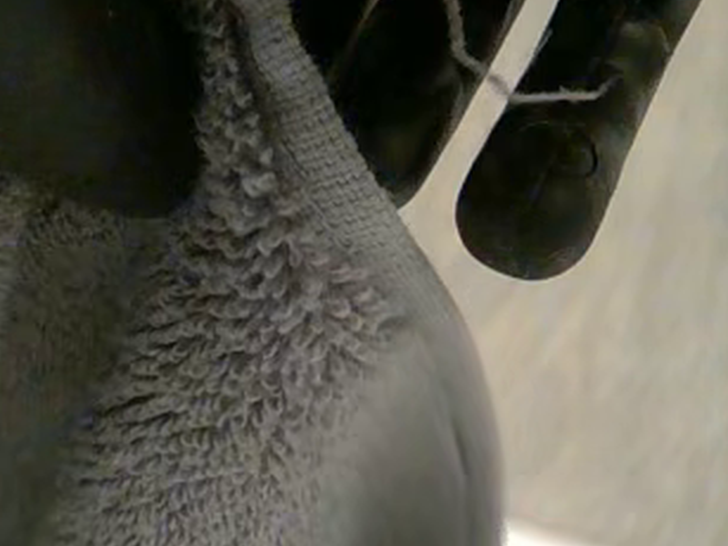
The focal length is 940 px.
In the real scene, the surface at [698, 150] and the surface at [703, 418] are separated by 7 inches, point to point.
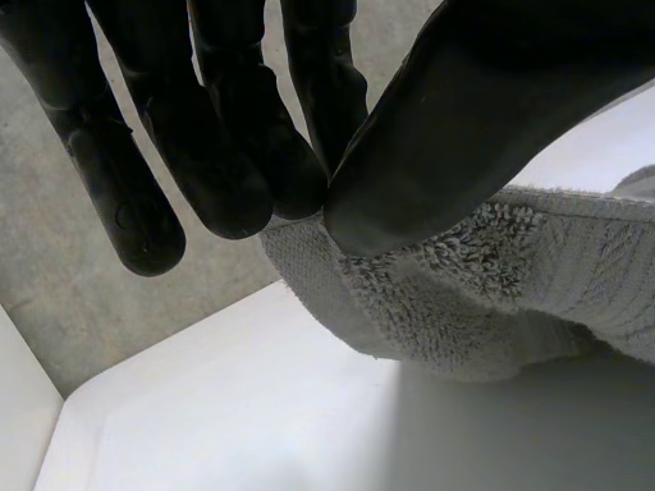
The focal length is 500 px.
In the real scene, the surface at [143, 389] and the surface at [429, 380] are separated by 14 inches, point to point.
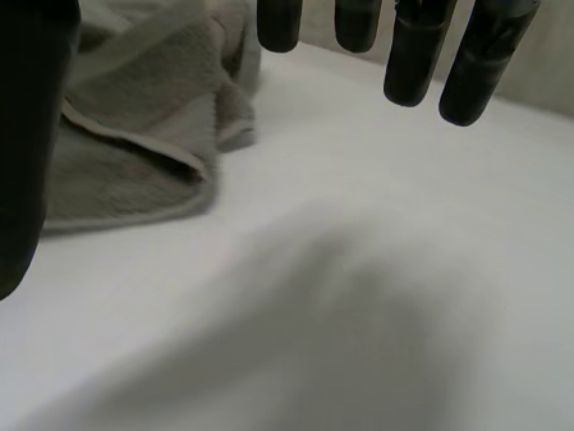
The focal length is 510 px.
In the real scene, the surface at [432, 156] and the surface at [333, 174] are separated by 4 inches, point to point.
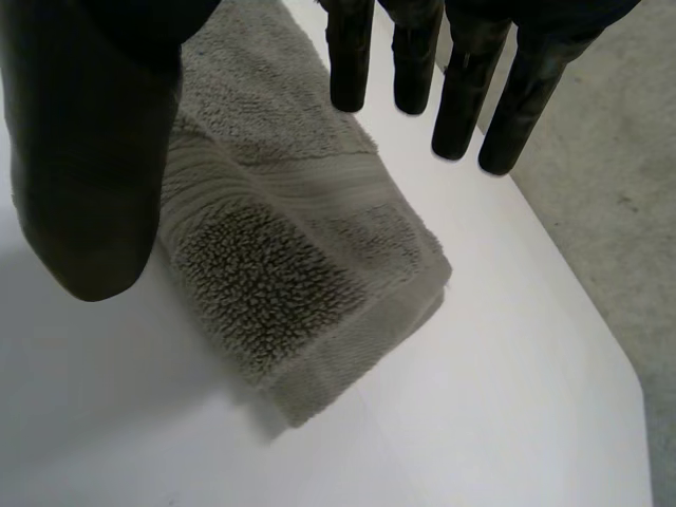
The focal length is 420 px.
In the real scene, the surface at [567, 308] and the surface at [512, 454] are separated by 12 inches, point to point.
